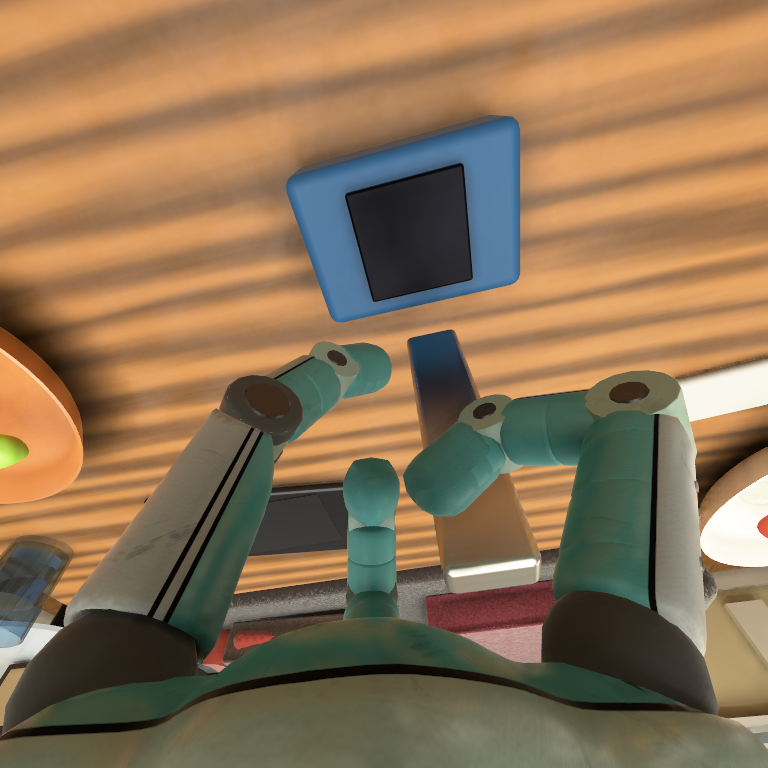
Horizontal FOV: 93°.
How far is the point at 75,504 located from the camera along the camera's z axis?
470 mm

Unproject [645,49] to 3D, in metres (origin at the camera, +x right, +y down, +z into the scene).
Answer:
(0.157, -0.201, 0.218)

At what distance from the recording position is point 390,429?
40.5cm

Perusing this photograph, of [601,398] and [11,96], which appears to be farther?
[11,96]

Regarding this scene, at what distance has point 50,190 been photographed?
0.253m

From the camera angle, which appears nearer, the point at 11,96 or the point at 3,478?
the point at 11,96

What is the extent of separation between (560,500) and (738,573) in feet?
9.710

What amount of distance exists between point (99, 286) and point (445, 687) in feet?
1.225

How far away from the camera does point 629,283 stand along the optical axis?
1.012 feet

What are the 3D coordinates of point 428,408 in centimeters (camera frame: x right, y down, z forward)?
(2.4, 1.3, 19.8)

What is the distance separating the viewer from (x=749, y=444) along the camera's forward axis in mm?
439

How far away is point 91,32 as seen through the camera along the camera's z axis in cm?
20.6

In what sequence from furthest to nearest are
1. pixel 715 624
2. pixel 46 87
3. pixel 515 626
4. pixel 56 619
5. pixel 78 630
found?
pixel 715 624
pixel 56 619
pixel 515 626
pixel 46 87
pixel 78 630

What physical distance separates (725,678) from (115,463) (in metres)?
3.133

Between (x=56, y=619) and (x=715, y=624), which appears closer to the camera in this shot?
(x=56, y=619)

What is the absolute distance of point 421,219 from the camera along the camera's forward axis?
22.0cm

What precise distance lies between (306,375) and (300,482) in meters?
0.391

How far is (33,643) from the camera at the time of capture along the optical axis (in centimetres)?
137.8

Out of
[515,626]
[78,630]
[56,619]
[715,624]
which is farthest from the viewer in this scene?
[715,624]

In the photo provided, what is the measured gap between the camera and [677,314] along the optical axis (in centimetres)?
32.8

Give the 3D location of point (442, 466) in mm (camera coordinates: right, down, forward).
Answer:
(15, 21, 90)

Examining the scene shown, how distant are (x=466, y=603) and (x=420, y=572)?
21.2cm

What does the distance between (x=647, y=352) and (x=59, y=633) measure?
0.431 metres
